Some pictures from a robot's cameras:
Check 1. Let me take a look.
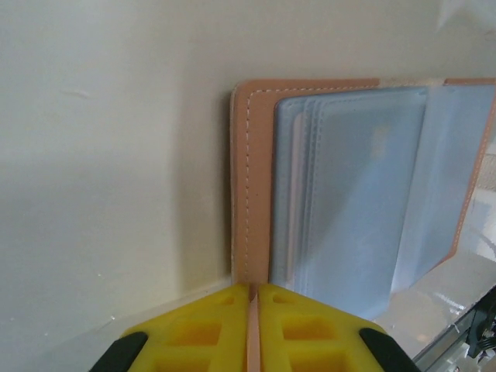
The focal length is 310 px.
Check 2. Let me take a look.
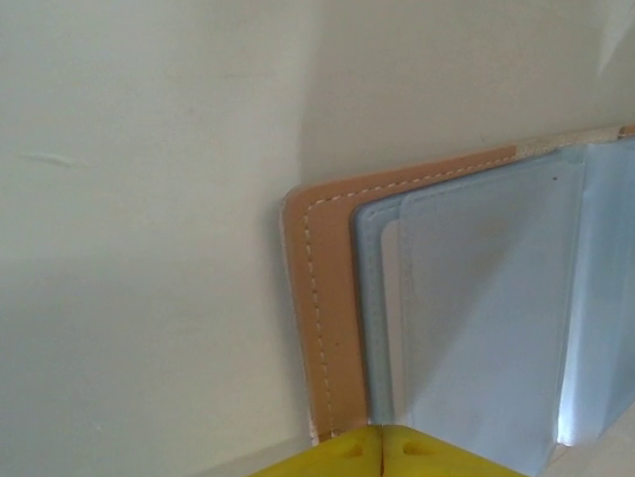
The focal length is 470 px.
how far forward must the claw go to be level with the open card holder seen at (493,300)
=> 23 mm
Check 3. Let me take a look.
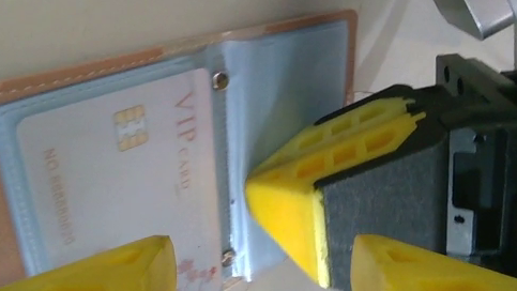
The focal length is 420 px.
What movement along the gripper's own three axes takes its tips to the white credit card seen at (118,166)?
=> left by 40 mm, up by 5 mm and forward by 28 mm
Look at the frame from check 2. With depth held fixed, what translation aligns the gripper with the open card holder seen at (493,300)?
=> right by 25 mm and up by 22 mm
